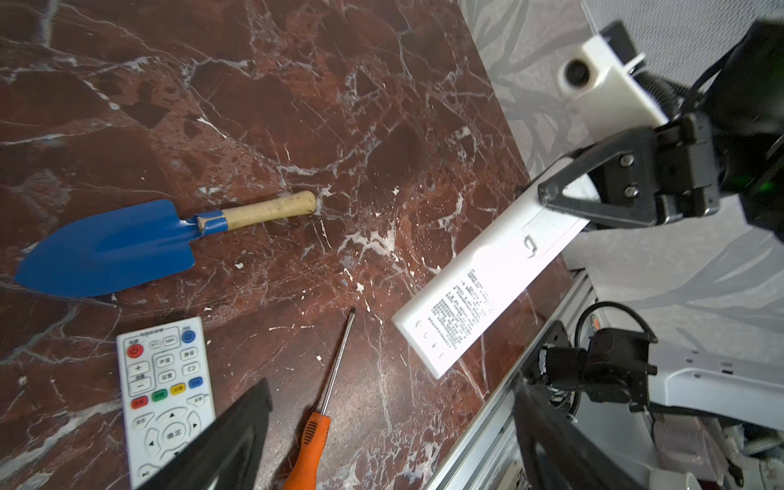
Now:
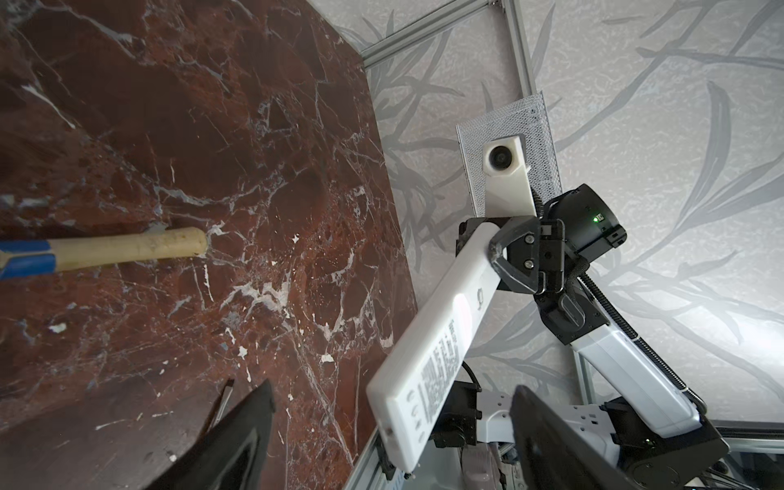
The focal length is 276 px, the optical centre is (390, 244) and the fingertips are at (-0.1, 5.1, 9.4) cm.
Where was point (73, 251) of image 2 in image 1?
[234, 215]
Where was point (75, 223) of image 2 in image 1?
[236, 199]
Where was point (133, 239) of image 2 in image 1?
[266, 203]
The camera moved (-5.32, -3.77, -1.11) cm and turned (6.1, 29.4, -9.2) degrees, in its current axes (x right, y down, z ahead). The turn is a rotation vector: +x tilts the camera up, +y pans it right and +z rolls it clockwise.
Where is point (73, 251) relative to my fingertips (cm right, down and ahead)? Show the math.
In image 1: (234, 215)
Lens distortion: small
With the camera's turn undone = (234, 215) rotated by (-6.1, -29.4, 9.2) degrees = (-48, 179)
Disparity in x = -48 - 73 = -121 px
Pixels from centre = -48 - 390 = -438 px
Depth = (focal length * move right - pixels from centre * move ahead) / disparity = (276 * (-5.32) - (-438) * (-1.11)) / (-121) = (-1468.32 - 486.18) / (-121) = -1954.5 / (-121) = 16.2 cm
Right of the camera = (x - centre x) * depth / focal length = (73 - 390) * 16.2 / 276 = -18.6 cm
Down from the camera = (y - centre y) * depth / focal length = (251 - 244) * 16.2 / 276 = 0.4 cm
From the fingertips = (right, down, depth) - fingertips = (-18.6, 0.4, 16.2) - (-0.1, 5.1, 9.4) = (-18.5, -4.7, 6.8) cm
If I closed now, would that point be between the fingertips? no
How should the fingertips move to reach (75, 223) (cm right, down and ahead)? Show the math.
In image 1: (236, 199)
Lens distortion: small
With the camera's turn undone = (236, 199) rotated by (-6.1, -29.4, 9.2) degrees = (-34, 156)
Disparity in x = -34 - 75 = -109 px
Pixels from centre = -34 - 390 = -424 px
Depth = (focal length * move right - pixels from centre * move ahead) / disparity = (276 * (-5.32) - (-424) * (-1.11)) / (-109) = (-1468.32 - 470.64) / (-109) = -1938.96 / (-109) = 17.8 cm
Right of the camera = (x - centre x) * depth / focal length = (75 - 390) * 17.8 / 276 = -20.3 cm
Down from the camera = (y - centre y) * depth / focal length = (223 - 244) * 17.8 / 276 = -1.4 cm
From the fingertips = (right, down, depth) - fingertips = (-20.3, -1.4, 17.8) - (-0.1, 5.1, 9.4) = (-20.2, -6.5, 8.4) cm
If I closed now, would that point be between the fingertips? no
